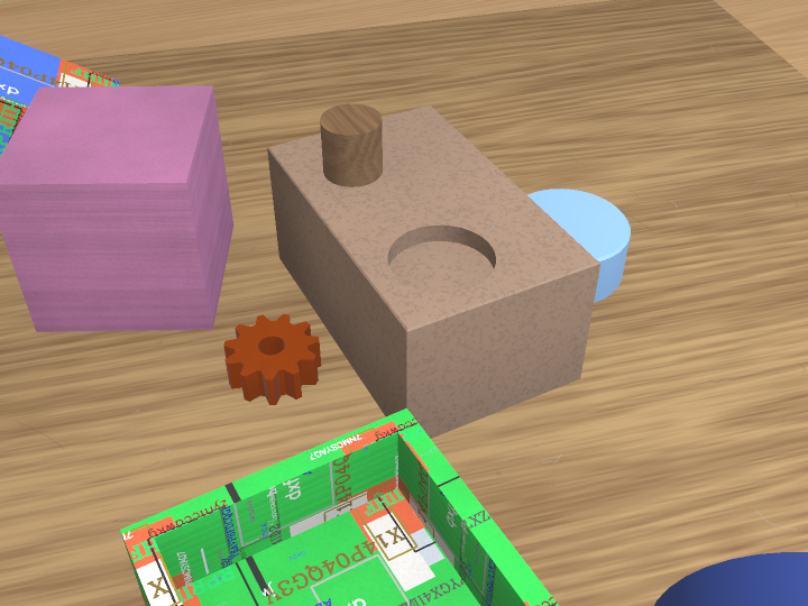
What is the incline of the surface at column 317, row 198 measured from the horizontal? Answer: about 1°
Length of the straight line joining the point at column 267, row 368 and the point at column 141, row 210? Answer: about 0.064 m
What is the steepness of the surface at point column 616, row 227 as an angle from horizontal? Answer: about 0°
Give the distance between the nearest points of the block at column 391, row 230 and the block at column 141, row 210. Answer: about 0.020 m
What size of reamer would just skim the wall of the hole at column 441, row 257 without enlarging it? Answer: about 0.033 m
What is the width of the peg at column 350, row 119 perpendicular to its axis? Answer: about 0.020 m
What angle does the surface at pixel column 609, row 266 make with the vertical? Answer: about 0°
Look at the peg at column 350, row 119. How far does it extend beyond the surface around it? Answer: about 0.020 m
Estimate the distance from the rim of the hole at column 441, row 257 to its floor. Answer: about 0.006 m
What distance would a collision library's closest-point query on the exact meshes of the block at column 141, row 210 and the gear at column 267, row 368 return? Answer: about 0.016 m
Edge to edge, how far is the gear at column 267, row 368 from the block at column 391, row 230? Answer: about 0.009 m
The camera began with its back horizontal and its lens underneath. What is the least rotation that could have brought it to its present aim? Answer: about 49°
